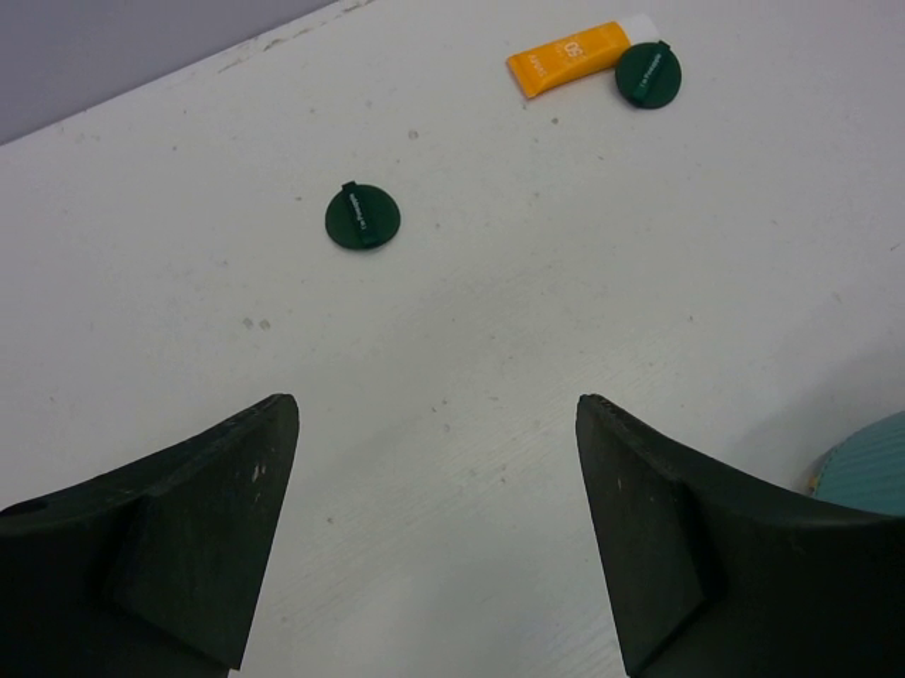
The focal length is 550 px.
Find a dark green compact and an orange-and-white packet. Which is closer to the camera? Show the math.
Dark green compact: pixel (362, 215), depth ≈ 37.5 cm
Orange-and-white packet: pixel (586, 52), depth ≈ 42.1 cm
Depths: 37.5 < 42.1
Closer to the camera: dark green compact
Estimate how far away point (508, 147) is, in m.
0.407
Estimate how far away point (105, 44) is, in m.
0.398
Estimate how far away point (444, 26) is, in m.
0.453
